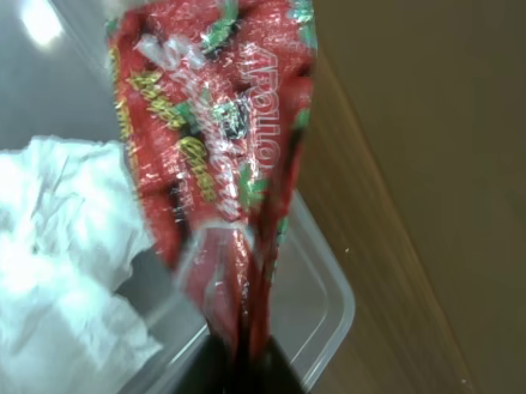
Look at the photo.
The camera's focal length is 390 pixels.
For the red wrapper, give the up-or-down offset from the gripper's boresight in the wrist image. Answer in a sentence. Relative to where the jaws point in the wrist view, the red wrapper is 0.063 metres up.
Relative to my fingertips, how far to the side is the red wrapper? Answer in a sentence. To be in line with the red wrapper, the fingertips should slide 0.005 metres to the left.
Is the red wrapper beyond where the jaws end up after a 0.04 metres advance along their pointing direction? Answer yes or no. No.
